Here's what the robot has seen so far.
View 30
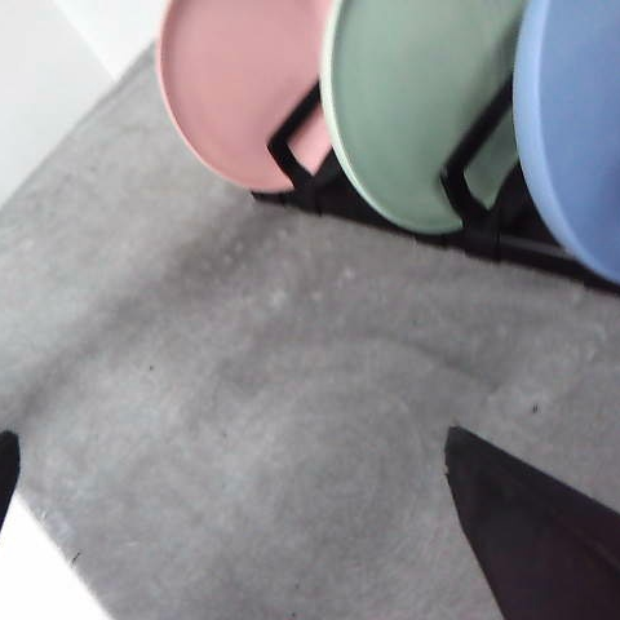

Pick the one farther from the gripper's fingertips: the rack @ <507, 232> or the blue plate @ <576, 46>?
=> the rack
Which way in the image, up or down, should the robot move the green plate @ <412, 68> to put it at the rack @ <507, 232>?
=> down
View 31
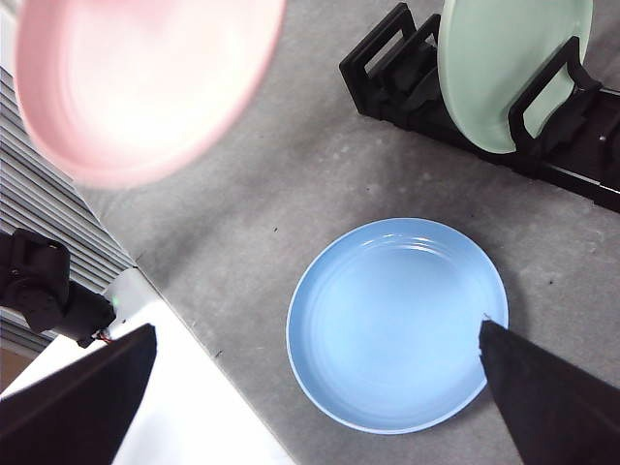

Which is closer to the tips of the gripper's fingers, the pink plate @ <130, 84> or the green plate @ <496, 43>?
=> the pink plate
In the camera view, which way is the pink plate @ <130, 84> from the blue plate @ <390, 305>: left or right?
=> left
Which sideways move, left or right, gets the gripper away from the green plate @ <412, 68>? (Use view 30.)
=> left
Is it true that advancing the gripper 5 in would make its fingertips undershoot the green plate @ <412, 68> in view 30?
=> yes
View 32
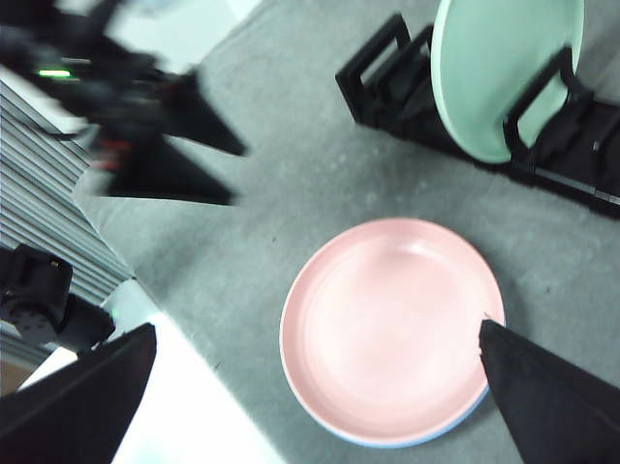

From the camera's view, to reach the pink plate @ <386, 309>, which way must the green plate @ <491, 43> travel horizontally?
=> left
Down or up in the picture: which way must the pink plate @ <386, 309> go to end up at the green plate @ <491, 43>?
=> up
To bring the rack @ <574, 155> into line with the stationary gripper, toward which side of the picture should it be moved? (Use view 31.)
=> left
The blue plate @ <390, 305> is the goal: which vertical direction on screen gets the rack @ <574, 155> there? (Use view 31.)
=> down
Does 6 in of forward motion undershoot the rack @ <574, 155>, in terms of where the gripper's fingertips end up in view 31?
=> yes
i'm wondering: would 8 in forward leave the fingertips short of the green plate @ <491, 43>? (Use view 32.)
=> yes
